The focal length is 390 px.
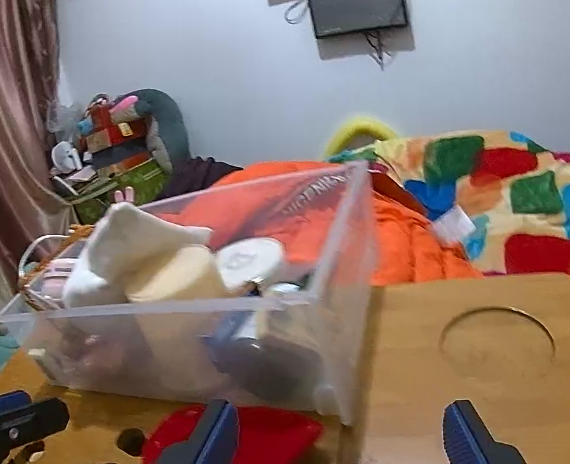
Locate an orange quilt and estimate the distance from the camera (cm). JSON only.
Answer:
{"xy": [408, 245], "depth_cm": 38.0}

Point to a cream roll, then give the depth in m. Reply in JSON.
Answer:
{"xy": [180, 274], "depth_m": 0.200}

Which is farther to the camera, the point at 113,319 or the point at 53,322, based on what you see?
the point at 53,322

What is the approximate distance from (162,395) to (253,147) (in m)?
1.777

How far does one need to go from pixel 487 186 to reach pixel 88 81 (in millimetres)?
2177

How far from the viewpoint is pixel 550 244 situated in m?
0.489

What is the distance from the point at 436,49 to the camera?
1456mm

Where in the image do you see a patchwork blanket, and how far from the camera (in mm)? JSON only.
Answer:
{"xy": [535, 207], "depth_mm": 566}

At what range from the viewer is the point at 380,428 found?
0.164m

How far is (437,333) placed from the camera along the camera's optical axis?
21.1 centimetres

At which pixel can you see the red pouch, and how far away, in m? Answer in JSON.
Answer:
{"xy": [250, 454], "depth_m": 0.143}

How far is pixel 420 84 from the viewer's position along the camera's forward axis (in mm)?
1551

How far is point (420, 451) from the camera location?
146 mm

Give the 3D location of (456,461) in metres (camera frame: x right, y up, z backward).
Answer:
(0.046, -0.061, -0.085)

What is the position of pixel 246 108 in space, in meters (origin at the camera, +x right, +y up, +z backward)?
(-0.193, 0.599, -1.829)

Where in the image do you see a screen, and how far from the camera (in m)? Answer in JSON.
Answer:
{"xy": [358, 1], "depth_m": 1.408}

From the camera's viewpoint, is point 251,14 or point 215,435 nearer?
point 215,435

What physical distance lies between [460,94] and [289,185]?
153.9cm

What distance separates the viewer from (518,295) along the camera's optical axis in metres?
0.220

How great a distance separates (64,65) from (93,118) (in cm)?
71.3

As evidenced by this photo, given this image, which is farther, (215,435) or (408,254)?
(408,254)

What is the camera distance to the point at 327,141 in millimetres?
1793
